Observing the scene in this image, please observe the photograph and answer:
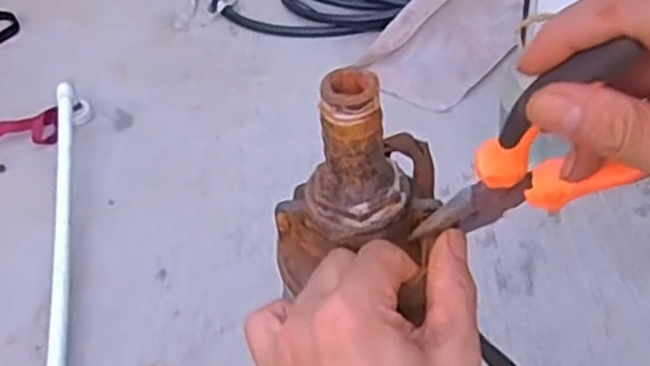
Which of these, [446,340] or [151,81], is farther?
[151,81]

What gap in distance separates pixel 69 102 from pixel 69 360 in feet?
1.690

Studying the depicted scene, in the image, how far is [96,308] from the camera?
1186 mm

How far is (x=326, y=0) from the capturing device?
1.718 metres

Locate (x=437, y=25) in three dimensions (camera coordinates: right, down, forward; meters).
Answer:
(0.256, -0.358, 1.668)

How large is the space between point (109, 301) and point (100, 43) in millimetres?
701

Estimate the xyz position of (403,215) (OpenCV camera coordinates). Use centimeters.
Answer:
(3.9, 1.5, 36.7)

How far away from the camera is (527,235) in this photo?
48.62 inches

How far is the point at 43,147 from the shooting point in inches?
56.62

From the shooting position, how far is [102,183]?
135.7cm

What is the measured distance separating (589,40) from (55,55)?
1565mm

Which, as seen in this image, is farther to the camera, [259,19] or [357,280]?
[259,19]

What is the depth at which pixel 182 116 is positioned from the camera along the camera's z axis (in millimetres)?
1514

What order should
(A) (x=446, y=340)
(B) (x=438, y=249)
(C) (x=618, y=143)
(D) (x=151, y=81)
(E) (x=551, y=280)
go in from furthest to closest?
(D) (x=151, y=81) > (E) (x=551, y=280) > (B) (x=438, y=249) > (A) (x=446, y=340) > (C) (x=618, y=143)

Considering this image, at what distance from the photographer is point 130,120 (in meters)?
1.485

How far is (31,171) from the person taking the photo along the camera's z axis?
139.7 centimetres

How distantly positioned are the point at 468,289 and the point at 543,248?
3.045 feet

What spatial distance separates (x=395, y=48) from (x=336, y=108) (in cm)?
128.7

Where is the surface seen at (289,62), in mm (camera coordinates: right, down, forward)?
(-74, -262, 1618)

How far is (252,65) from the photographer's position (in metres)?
1.613

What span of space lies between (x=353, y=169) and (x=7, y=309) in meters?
1.040

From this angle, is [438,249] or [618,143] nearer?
[618,143]

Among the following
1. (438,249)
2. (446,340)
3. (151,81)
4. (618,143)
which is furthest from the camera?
(151,81)
